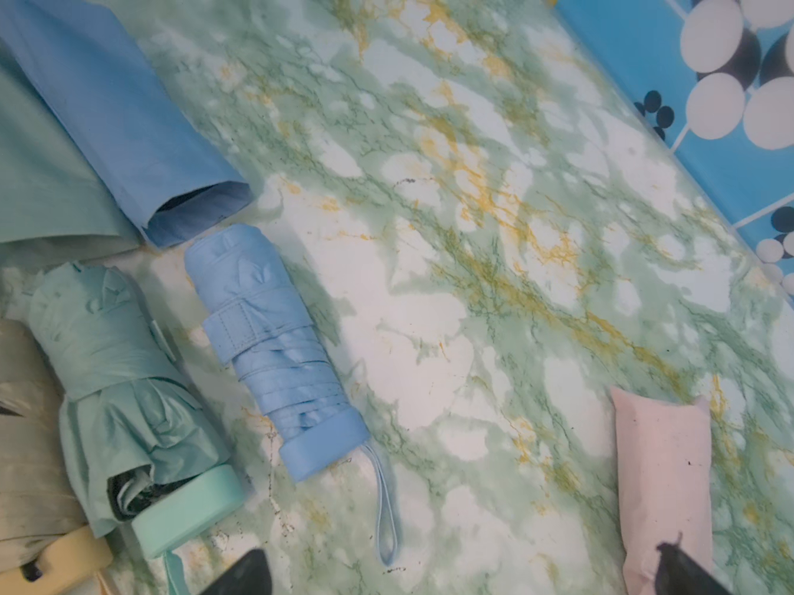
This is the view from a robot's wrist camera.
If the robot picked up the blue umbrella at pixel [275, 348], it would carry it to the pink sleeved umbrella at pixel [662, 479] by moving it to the right in the frame.
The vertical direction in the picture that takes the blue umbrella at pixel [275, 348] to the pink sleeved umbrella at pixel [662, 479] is down.
